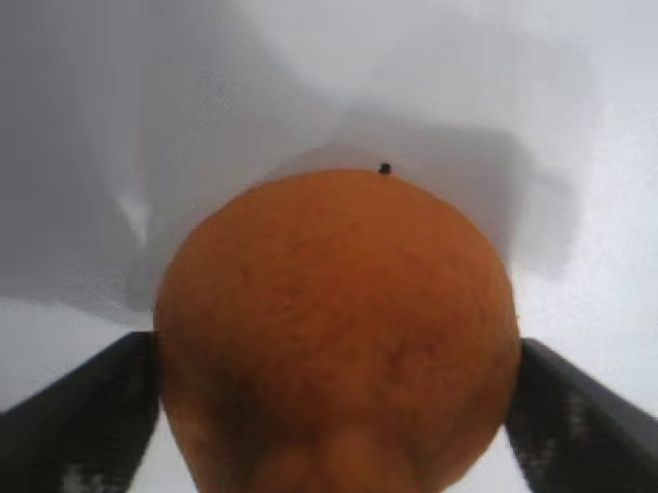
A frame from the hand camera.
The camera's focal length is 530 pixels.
Pixel (118, 216) appears at a camera distance of 5.5 inches.
Pixel (182, 190) appears at a camera distance of 5.3 inches.
Pixel (290, 58) appears at a camera distance of 4.8 inches.
